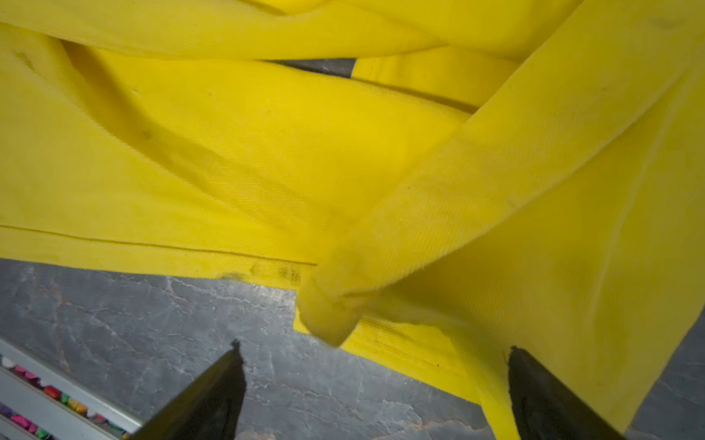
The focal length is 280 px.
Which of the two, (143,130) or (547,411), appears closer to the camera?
(547,411)

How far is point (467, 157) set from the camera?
0.105 m

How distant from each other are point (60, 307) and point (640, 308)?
0.353 meters

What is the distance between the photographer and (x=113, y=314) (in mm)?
208

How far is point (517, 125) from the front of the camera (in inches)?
4.04

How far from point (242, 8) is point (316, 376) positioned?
0.644 feet

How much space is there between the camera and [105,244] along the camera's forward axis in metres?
0.189

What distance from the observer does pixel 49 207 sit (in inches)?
7.39

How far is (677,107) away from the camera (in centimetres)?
10.9

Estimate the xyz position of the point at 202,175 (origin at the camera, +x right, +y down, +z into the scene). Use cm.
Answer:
(-8.1, -2.3, 15.8)

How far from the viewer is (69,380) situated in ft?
0.709

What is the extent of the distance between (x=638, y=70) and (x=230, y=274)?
0.700 ft

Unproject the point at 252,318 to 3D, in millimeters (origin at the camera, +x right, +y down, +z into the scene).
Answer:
(-64, 60, 191)

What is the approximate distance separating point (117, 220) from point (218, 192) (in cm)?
7.6

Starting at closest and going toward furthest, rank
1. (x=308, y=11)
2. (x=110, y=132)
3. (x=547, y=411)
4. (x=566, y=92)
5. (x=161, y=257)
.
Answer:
(x=547, y=411)
(x=566, y=92)
(x=308, y=11)
(x=110, y=132)
(x=161, y=257)

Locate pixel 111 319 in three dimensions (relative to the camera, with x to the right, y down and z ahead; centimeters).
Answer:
(-16.4, 6.3, 20.8)

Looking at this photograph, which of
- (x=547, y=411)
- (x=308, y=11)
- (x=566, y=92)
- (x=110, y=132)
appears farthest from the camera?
(x=110, y=132)

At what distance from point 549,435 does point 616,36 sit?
129 millimetres

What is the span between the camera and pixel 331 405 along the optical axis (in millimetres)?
184

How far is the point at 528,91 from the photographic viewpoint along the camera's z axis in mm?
103

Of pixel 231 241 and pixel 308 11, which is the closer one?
pixel 308 11

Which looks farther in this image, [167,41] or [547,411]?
[167,41]
